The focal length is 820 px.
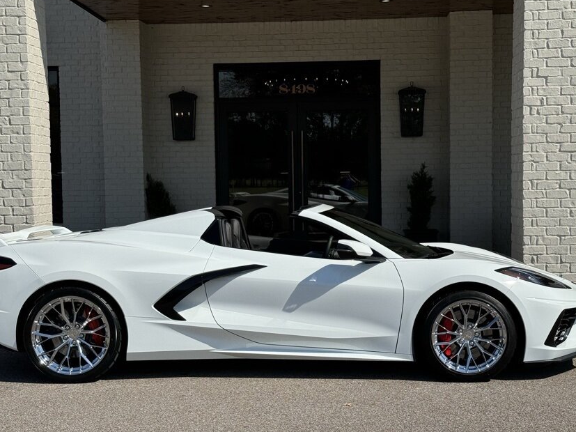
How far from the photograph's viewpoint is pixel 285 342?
596 cm

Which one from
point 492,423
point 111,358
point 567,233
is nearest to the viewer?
point 492,423

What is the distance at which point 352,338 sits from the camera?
5.93m

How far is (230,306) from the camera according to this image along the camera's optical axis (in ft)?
19.6

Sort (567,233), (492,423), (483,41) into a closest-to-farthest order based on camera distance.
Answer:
(492,423)
(567,233)
(483,41)

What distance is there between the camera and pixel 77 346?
601cm

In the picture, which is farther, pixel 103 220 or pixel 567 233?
pixel 103 220

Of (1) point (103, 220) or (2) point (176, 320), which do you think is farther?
(1) point (103, 220)

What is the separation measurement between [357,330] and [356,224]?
37.7 inches

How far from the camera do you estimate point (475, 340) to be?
5853 mm

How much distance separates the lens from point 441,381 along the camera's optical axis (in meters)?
5.88

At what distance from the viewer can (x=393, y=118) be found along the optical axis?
13.4m

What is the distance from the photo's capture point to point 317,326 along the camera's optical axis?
5931 mm

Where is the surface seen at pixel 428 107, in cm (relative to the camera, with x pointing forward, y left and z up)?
(1344, -230, 177)

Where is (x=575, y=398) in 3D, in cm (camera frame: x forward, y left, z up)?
(539, -189, -120)

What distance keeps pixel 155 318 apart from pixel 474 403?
2324 mm

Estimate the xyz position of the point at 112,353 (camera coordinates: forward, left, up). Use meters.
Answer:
(5.95, 1.28, -1.00)

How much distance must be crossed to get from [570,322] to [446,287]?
0.94m

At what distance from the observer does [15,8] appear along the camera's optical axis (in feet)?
26.8

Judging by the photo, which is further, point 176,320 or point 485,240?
point 485,240

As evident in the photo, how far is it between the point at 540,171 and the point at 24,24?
526cm

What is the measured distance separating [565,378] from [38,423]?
3.66 meters

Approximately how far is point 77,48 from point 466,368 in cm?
1004
